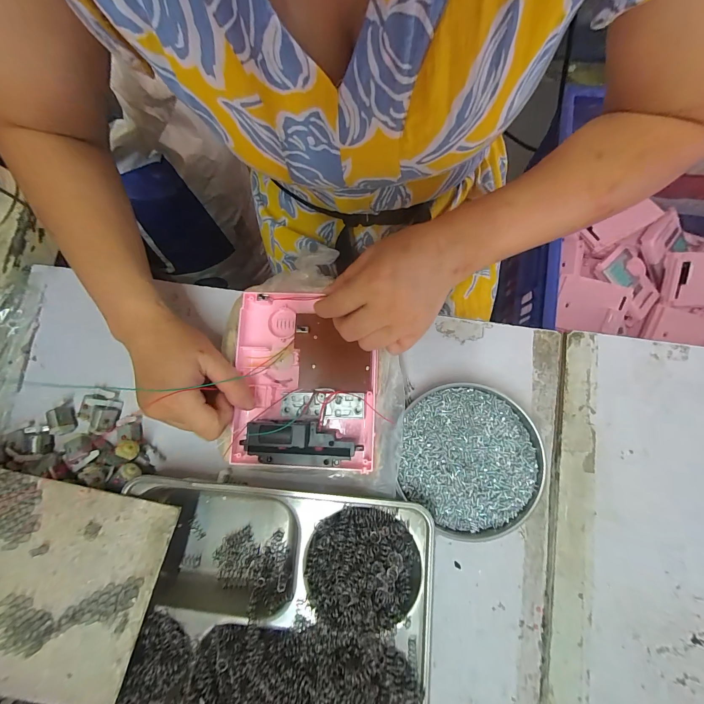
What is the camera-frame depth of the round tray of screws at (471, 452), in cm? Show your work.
Edges: (468, 383), (468, 536)
True size across the view ≈ 14.3 cm
Size in pixels = 536 - 383 = 153 px
Focal length ≈ 320 px
Distance = focal length × true size / size in pixels = 320 × 14.3 / 153 = 29.9 cm
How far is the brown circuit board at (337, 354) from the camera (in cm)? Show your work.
Edges: (313, 314), (313, 390)
True size across the view ≈ 7.2 cm
Size in pixels = 390 - 314 = 76 px
Distance = focal length × true size / size in pixels = 320 × 7.2 / 76 = 30.3 cm
